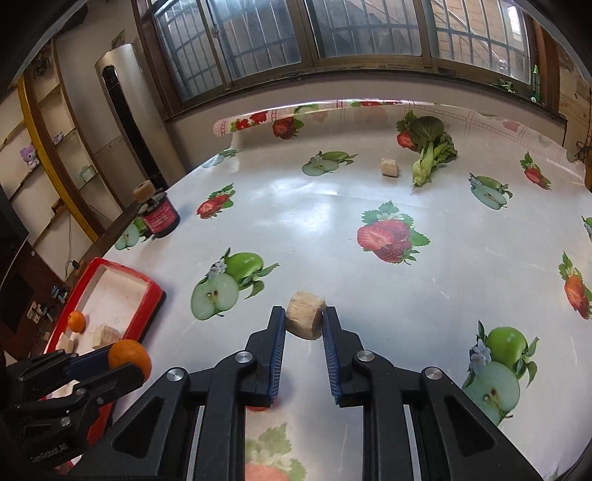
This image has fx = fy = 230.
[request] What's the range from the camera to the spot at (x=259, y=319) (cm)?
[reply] 19.1 cm
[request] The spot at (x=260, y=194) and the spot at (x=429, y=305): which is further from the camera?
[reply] the spot at (x=260, y=194)
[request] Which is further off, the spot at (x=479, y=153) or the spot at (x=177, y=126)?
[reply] the spot at (x=177, y=126)
